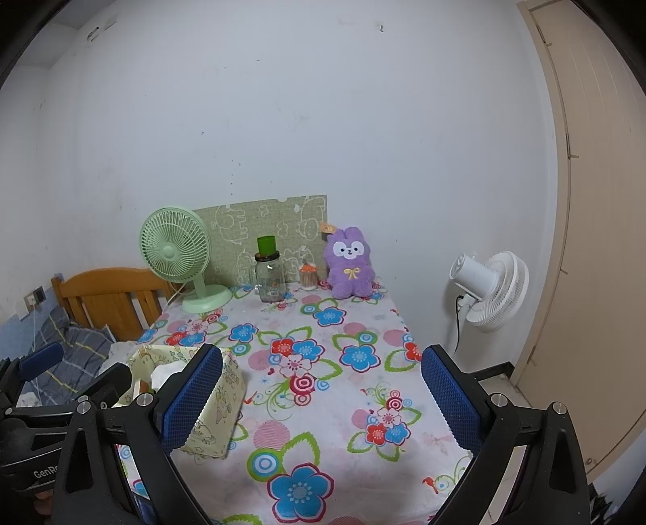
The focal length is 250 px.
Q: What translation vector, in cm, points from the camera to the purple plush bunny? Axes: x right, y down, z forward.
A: (8.3, -3.3, 69.8)
